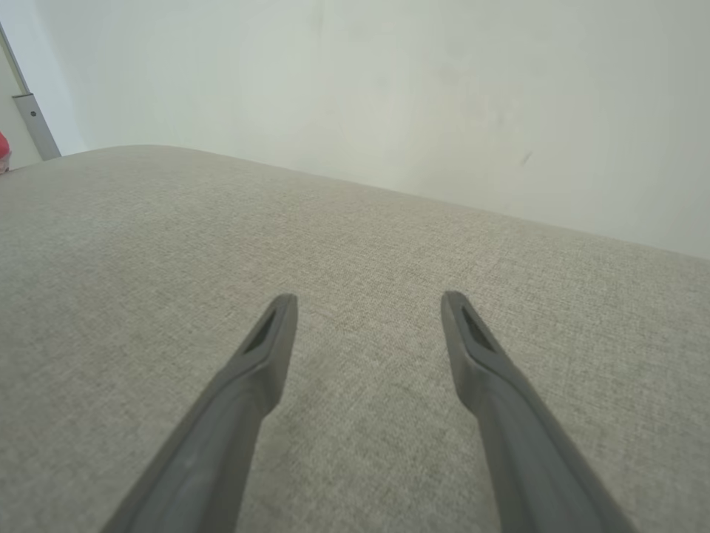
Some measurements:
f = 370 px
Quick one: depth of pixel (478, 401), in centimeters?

7.7 cm

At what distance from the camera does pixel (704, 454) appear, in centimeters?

9.2 cm

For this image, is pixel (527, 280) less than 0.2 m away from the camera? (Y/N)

Y

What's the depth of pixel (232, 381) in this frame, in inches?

3.1 in

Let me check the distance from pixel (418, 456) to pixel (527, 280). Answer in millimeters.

103 mm

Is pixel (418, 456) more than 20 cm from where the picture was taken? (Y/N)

N

